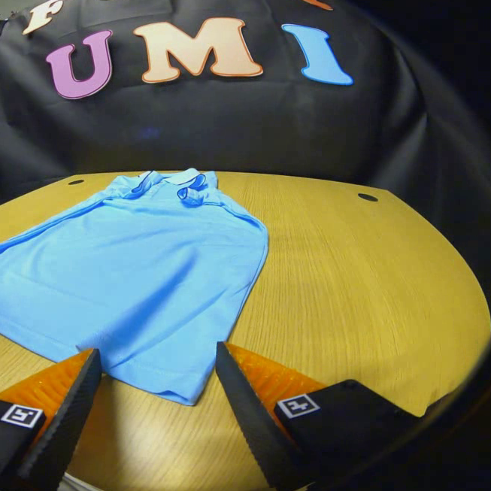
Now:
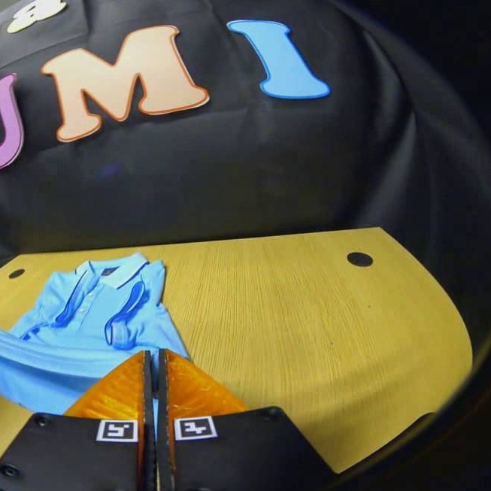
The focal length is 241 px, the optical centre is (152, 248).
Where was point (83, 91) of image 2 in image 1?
[167, 51]
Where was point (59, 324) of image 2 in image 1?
[131, 196]
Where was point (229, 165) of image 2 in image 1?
[272, 119]
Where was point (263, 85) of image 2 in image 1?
[303, 70]
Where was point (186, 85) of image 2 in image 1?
[246, 60]
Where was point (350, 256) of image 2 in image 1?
[358, 196]
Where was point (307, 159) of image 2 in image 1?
[330, 126]
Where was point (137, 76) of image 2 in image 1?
[211, 48]
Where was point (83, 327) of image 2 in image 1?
[154, 198]
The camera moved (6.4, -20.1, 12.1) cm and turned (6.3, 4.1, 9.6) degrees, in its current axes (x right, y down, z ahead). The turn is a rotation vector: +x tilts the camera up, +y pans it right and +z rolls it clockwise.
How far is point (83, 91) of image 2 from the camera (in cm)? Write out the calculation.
Match in image 1: (167, 51)
Lens distortion: too large to triangulate
Depth by eye ≈ 44.5 cm
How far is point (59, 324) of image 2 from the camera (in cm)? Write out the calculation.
Match in image 1: (131, 196)
Lens distortion: too large to triangulate
Depth by eye ≈ 36.9 cm
